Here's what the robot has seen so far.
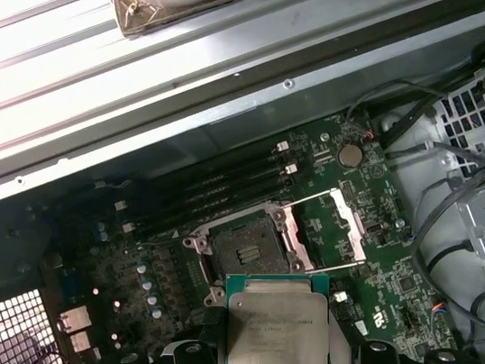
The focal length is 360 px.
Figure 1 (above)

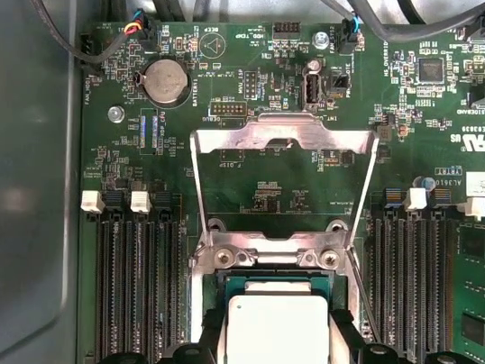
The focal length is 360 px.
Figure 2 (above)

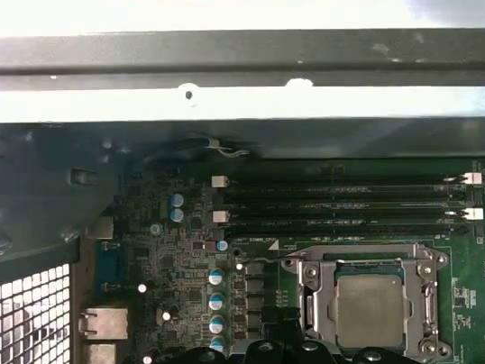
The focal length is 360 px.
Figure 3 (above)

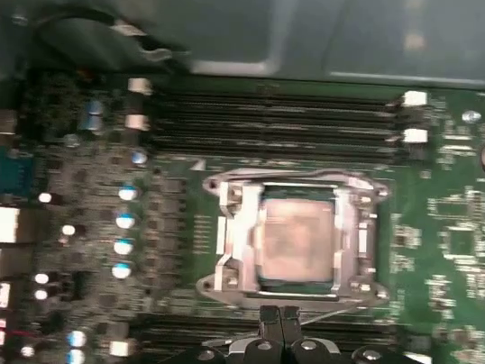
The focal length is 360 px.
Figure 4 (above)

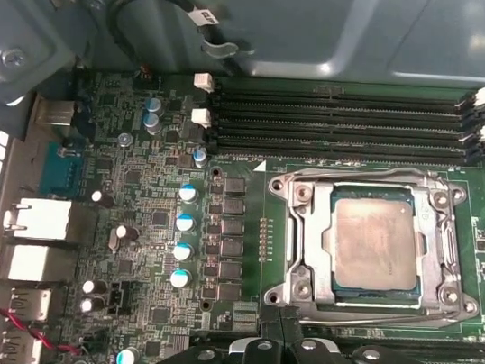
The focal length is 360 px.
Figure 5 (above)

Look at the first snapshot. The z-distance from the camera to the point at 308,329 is 150 millimeters.
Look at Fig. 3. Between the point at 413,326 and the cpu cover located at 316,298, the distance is 60 millimeters.
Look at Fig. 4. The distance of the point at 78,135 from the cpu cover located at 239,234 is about 108 millimeters.
